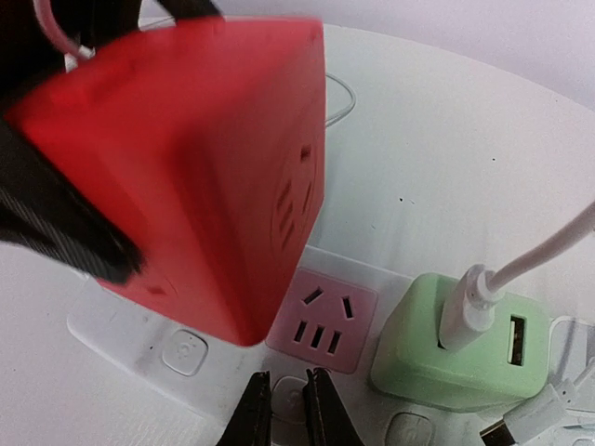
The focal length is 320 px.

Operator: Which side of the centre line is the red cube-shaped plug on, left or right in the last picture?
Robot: left
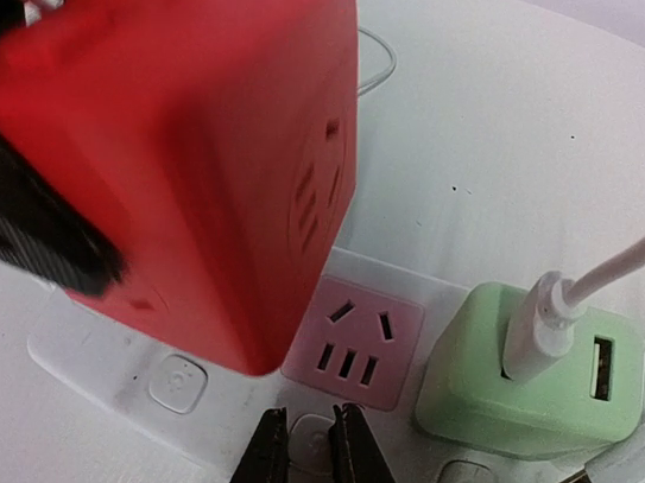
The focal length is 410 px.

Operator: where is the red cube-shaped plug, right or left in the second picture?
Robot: left
